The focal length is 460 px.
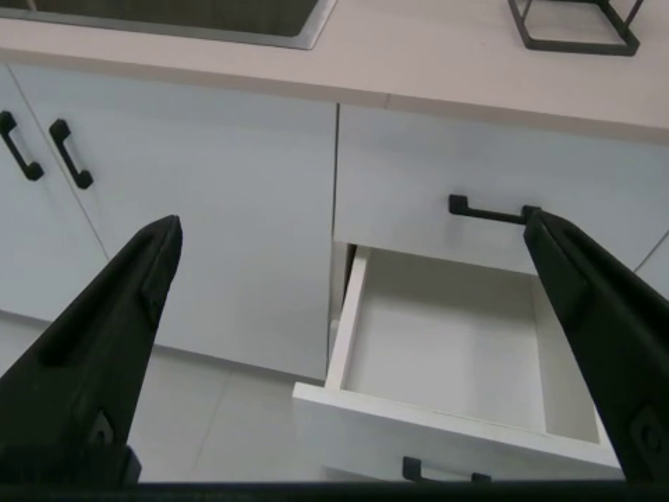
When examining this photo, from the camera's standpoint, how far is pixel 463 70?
47.4 cm

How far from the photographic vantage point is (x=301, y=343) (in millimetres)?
837

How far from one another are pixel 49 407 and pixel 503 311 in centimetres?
77.5

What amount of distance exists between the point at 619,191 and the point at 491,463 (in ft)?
1.057

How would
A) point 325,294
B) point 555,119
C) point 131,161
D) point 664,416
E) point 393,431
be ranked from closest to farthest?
point 664,416 → point 555,119 → point 393,431 → point 131,161 → point 325,294

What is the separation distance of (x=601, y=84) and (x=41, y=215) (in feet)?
2.588

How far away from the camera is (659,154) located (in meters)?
0.445

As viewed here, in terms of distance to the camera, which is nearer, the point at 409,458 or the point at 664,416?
the point at 664,416

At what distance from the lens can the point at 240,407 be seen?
3.280 feet

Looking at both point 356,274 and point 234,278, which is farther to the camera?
point 234,278

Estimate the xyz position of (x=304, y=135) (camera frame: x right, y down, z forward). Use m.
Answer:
(-0.034, -0.127, 0.508)

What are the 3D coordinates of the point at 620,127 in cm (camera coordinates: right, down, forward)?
(25.7, -11.1, 41.6)

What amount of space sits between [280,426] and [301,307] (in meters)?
0.367

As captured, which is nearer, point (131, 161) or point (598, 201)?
point (598, 201)

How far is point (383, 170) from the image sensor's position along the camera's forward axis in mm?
524

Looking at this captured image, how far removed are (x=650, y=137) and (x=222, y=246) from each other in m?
0.531

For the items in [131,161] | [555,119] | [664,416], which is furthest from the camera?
[131,161]

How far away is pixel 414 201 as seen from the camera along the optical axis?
548mm

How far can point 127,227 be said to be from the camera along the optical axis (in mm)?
698

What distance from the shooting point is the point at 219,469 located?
36.38 inches

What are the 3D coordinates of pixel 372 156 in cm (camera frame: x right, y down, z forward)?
(4.2, -10.4, 51.1)

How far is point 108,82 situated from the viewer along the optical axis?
507 millimetres
